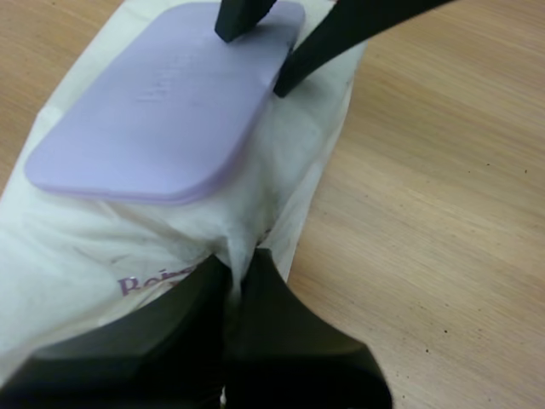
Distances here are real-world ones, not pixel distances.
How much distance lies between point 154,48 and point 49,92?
114 mm

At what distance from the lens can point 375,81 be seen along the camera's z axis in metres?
0.230

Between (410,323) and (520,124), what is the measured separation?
6.48 inches

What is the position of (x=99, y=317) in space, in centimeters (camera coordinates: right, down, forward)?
(-6.4, 4.1, 11.7)

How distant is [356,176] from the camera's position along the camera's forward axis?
0.194 meters

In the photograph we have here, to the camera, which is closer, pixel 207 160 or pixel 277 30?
pixel 207 160

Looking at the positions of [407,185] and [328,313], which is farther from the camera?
[407,185]

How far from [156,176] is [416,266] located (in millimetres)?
141

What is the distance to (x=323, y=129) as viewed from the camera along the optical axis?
0.147m

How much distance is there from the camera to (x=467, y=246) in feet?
0.594

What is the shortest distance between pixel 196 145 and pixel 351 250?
4.24 inches

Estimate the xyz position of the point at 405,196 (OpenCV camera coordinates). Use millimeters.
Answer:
(74, -4, 191)

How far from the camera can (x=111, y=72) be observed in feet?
0.417

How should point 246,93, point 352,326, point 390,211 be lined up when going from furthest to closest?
1. point 390,211
2. point 352,326
3. point 246,93

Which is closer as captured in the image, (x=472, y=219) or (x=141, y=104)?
(x=141, y=104)

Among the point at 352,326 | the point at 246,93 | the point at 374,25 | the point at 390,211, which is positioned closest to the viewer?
the point at 374,25

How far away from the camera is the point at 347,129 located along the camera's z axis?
20.9cm

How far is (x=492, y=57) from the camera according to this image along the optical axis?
252 mm

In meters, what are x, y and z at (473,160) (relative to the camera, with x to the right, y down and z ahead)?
(0.123, -0.027, 0.208)

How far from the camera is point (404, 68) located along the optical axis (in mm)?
238

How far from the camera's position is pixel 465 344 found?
6.23 inches

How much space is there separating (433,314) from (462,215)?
0.206 ft

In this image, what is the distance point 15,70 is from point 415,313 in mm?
269
